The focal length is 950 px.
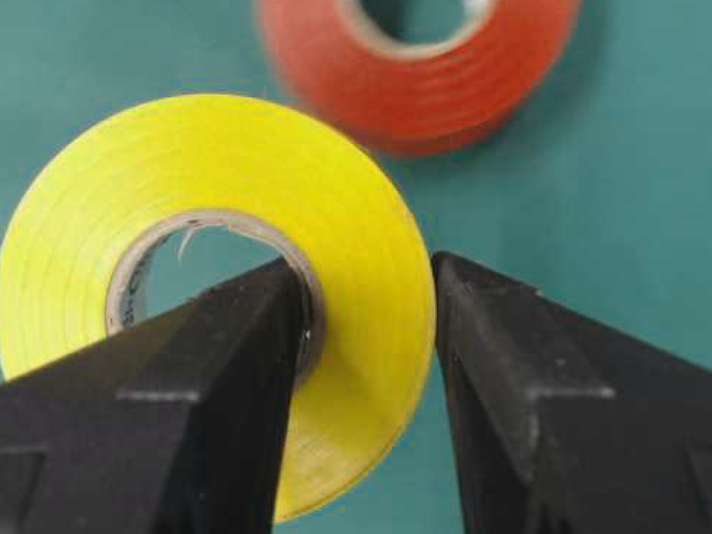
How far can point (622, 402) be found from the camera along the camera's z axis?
8.7 centimetres

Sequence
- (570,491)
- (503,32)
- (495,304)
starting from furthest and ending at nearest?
(503,32) > (495,304) > (570,491)

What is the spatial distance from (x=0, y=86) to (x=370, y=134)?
0.095 meters

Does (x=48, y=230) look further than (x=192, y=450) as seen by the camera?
Yes

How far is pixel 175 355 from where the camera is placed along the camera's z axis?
0.337 ft

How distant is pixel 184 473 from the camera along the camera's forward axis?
0.282 feet

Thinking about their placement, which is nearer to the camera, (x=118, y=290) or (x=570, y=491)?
(x=570, y=491)

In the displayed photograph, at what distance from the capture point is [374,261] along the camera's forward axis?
5.62 inches

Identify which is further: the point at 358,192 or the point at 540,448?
the point at 358,192

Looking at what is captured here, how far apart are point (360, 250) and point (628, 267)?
10.9 cm

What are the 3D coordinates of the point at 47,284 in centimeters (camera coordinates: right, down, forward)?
(-4.6, 0.3, 14.2)

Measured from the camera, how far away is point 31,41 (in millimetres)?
239

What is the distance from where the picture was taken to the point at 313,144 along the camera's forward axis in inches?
5.62

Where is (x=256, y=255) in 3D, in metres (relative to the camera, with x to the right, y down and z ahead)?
(-0.024, -0.003, 0.232)

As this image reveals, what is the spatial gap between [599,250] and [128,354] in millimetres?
154

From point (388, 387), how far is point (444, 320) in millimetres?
13

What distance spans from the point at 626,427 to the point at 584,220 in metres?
0.155

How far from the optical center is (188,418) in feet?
0.291

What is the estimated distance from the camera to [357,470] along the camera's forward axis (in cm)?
14.4

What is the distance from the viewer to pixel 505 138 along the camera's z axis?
0.234 metres

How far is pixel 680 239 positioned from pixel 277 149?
0.417 feet

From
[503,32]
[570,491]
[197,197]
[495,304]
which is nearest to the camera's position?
[570,491]

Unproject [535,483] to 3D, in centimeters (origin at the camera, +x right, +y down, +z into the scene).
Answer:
(1.8, 2.1, 9.3)
